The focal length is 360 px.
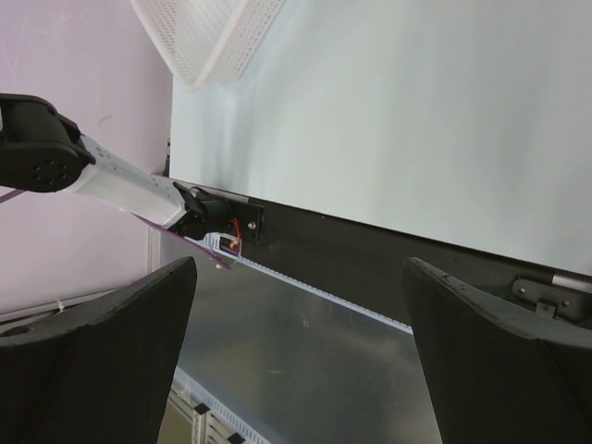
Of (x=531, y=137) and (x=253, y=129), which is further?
(x=253, y=129)

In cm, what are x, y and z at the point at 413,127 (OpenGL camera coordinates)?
(14.8, 12.7, -47.2)

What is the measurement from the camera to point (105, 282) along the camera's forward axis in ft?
2.890

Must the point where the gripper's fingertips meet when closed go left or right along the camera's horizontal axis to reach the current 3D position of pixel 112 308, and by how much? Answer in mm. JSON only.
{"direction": "left", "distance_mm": 47}

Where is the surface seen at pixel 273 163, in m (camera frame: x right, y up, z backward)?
(-0.047, 0.107, -0.639)

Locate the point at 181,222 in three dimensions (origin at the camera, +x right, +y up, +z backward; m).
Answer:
(-0.196, 0.003, -0.598)

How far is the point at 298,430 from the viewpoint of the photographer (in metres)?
0.652

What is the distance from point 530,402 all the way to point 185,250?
2.757 feet

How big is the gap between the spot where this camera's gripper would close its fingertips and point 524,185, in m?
0.358

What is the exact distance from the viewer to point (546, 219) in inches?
15.26

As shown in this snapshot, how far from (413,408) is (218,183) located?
1.737 ft

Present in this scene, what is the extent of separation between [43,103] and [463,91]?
1.583 ft

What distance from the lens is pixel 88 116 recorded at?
2.553 feet

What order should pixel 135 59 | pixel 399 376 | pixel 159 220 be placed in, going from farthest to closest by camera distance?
pixel 135 59 → pixel 159 220 → pixel 399 376

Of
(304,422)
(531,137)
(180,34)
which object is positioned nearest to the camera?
(531,137)

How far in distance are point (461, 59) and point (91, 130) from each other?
0.746 meters

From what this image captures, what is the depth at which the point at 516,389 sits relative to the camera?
0.071m

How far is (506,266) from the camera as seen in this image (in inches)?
16.32

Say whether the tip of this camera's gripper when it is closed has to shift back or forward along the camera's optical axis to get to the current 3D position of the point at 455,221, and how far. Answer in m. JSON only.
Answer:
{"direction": "forward", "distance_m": 0.298}

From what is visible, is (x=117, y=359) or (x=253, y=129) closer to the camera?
(x=117, y=359)

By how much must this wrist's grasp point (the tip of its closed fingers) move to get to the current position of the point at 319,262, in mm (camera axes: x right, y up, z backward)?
(33, -45, -438)

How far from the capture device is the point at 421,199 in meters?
0.473

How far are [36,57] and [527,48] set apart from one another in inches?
32.33

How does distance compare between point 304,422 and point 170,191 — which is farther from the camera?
point 304,422

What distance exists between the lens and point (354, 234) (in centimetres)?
54.1

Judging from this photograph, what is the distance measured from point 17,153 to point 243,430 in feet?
2.202

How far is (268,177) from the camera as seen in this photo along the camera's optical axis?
0.648m
